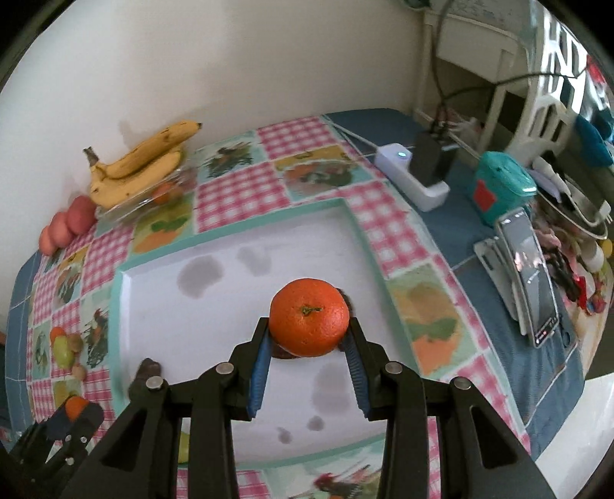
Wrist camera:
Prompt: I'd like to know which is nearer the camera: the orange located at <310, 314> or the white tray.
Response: The orange

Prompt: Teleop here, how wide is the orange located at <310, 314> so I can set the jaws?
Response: 3.6 cm

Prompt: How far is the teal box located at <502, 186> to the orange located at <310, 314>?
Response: 30.1 cm

